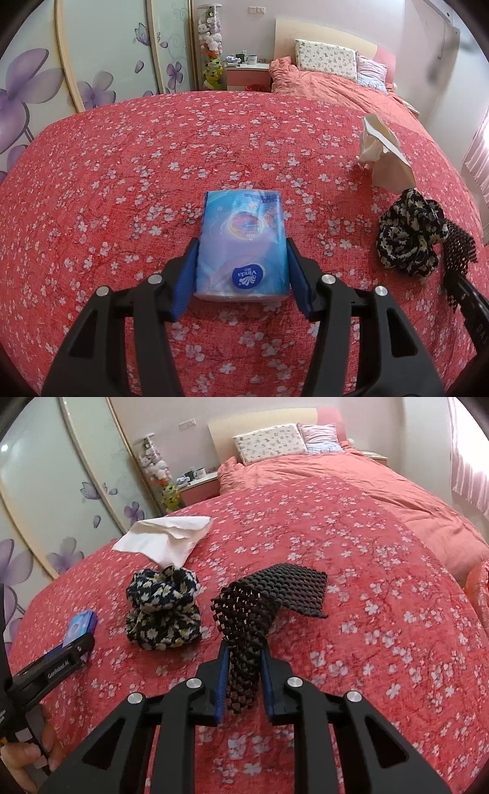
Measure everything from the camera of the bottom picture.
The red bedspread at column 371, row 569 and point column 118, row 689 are 235 mm apart.
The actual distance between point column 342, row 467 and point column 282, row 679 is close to 1522 mm.
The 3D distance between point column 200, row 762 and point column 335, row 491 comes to 353 mm.
